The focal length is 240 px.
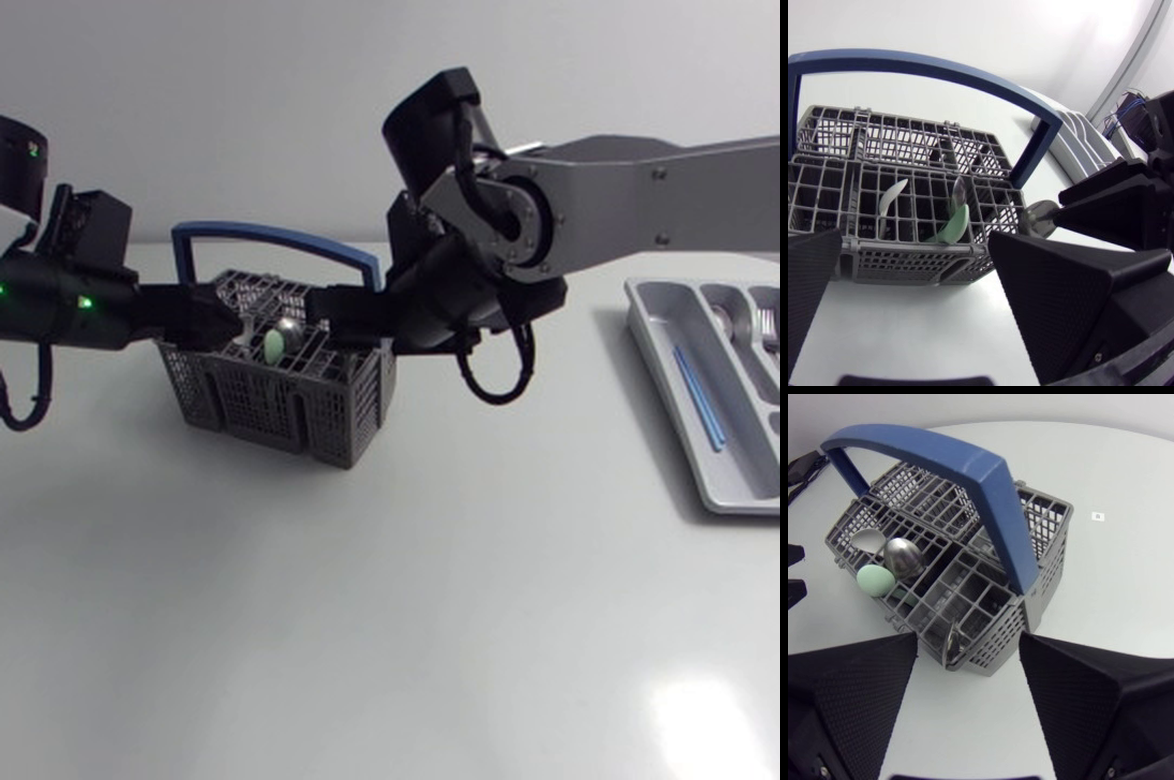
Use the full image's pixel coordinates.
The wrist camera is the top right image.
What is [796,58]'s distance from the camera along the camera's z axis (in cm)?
9.4

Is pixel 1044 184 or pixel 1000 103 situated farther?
pixel 1000 103

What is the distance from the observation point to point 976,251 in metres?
0.182

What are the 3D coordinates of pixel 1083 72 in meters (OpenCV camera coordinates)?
(0.548, -0.565, 1.033)

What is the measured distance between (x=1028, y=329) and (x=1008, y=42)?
2.572 ft

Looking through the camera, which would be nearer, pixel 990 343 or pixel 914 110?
pixel 990 343

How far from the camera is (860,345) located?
0.624 feet

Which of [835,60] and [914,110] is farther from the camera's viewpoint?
[914,110]

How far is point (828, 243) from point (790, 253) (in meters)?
0.029

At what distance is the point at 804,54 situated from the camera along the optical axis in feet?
0.321

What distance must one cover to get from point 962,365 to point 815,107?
32.5cm

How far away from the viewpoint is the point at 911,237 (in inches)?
6.69

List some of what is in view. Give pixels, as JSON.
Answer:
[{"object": "basket", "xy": [892, 204]}]

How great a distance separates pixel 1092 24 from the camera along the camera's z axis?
0.782 meters

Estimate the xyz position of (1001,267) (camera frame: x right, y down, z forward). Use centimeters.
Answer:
(1.0, 3.1, 9.9)

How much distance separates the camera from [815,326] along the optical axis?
0.176 m

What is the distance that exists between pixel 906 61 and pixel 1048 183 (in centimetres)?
43.3

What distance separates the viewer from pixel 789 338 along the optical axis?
0.164ft
